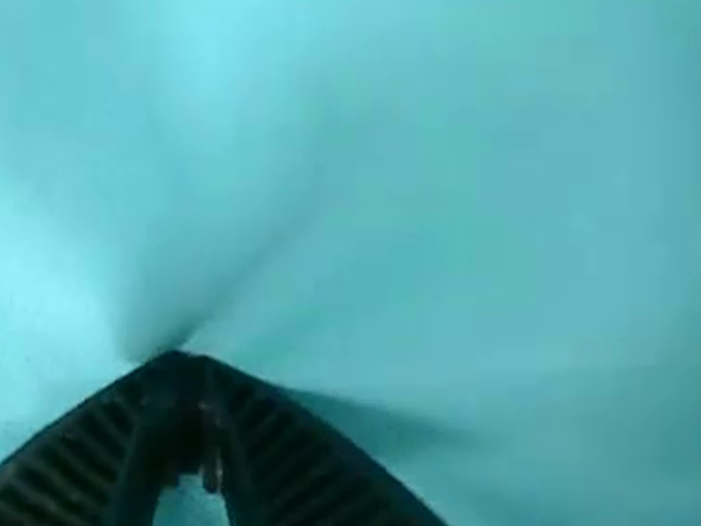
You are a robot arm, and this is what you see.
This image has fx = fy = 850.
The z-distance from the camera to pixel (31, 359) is 128 millimeters.
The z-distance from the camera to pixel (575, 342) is 127 millimeters.
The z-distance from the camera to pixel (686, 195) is 119 millimeters.
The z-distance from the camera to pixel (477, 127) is 117 millimeters.
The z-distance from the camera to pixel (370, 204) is 121 millimeters.
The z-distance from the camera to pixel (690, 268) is 122 millimeters.
